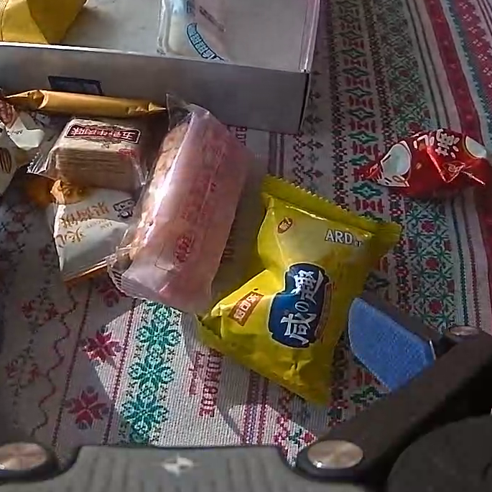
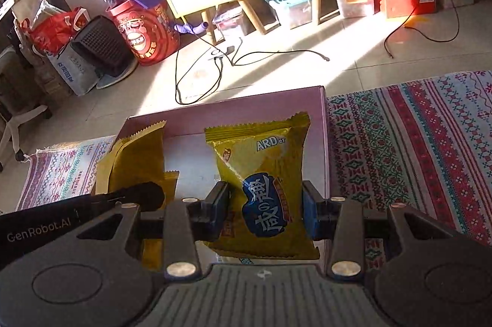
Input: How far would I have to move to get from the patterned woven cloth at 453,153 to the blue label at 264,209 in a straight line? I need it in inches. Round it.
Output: 8 inches
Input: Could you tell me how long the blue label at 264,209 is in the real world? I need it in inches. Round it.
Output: 1 inch
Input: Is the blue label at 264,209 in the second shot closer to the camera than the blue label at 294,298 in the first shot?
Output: yep
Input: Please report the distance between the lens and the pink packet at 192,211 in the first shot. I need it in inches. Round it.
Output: 8 inches
